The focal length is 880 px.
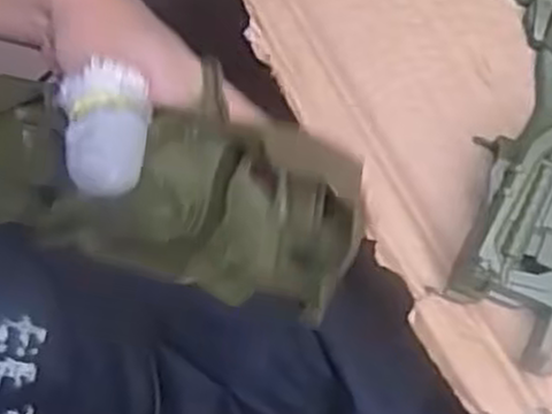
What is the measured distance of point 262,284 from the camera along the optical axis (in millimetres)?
312

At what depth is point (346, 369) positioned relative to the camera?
1.461 feet

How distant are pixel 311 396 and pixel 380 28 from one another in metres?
0.199

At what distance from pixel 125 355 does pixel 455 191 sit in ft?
0.613

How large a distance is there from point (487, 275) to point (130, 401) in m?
0.210

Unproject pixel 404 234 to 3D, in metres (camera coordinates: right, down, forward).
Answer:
(0.050, 0.011, 0.345)

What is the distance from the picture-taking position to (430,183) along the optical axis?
350 mm

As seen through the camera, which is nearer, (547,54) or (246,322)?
(547,54)

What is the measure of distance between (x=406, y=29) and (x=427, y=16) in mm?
10

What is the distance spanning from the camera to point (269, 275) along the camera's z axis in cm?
31.3

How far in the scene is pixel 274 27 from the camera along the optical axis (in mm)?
365

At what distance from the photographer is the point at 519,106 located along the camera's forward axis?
0.353 metres

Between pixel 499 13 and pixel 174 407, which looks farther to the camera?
pixel 174 407

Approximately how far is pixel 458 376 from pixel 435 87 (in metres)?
0.114

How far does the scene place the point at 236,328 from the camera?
17.59 inches

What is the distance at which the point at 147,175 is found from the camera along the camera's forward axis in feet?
1.022

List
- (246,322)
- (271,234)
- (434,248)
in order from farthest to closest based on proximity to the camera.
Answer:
(246,322), (434,248), (271,234)

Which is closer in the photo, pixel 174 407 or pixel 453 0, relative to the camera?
pixel 453 0

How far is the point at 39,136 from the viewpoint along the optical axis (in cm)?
35.2

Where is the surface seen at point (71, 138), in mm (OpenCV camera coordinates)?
(-65, -22, 282)

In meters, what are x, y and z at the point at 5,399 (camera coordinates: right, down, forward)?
(-0.116, 0.083, 0.374)

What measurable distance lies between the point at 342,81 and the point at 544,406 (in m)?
0.149

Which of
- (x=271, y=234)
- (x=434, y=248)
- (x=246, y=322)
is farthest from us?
(x=246, y=322)
